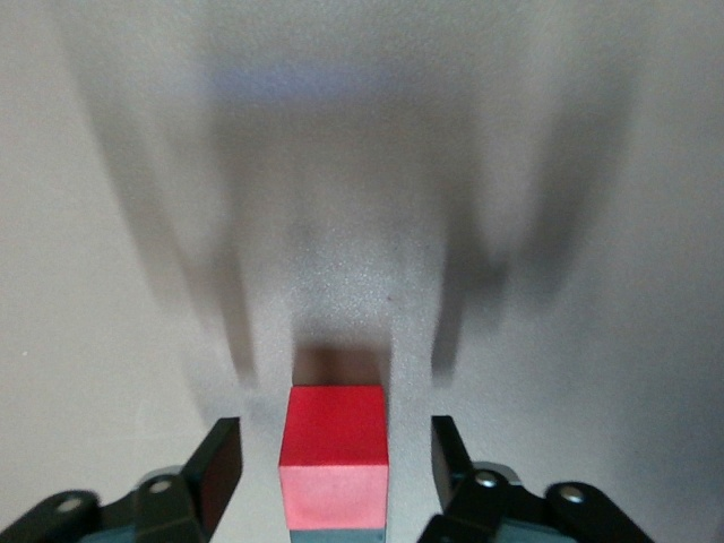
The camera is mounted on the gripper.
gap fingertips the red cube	2.9 cm
